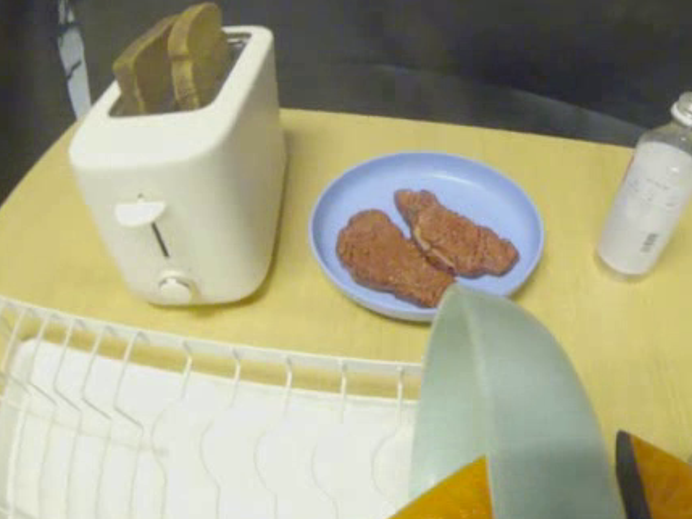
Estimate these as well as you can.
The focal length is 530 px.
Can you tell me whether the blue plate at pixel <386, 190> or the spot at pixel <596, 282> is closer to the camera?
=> The spot at pixel <596, 282>.
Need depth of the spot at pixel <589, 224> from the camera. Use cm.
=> 48.1 cm.
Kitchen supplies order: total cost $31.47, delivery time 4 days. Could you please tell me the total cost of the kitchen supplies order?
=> The total cost of the kitchen supplies order is $31.47.
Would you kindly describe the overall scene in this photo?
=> Several kitchen items are arranged on a light wood-coloured table against a dark background. There are slices of bread, two brown pieces that look like cooked meat on a blue plate, and a bottle with a white label. A white wire rack and a pale green dish are in the foreground, with orange gripper fingers at the bottom edge.
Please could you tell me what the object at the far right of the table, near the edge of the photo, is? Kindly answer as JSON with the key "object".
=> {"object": "bottle"}
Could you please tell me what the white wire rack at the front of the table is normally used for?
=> It is normally used for holding washed dishes while they drain and dry.
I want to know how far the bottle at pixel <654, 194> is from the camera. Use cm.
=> 35.5 cm.
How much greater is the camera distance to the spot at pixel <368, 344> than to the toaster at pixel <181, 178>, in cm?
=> 6.6 cm.
